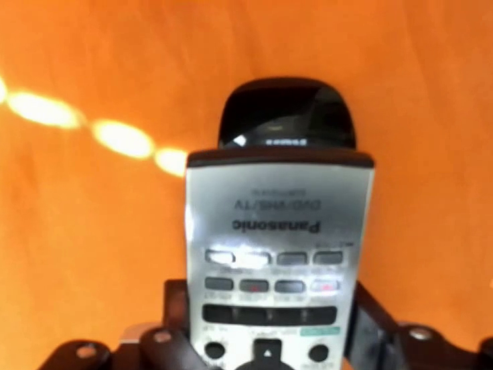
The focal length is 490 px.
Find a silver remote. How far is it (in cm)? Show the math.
Location: (276, 198)
Edges: (187, 277), (355, 283)
Span in the image = sqrt((355 - 187)**2 + (283 - 277)**2) = 168 px
Physical span ~ 4.8 cm
Depth = focal length * physical span / span in the image = 490 * 4.8 / 168 = 14.0 cm
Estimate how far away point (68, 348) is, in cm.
11.6
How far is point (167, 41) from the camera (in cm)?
17.5
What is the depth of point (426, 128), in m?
0.188
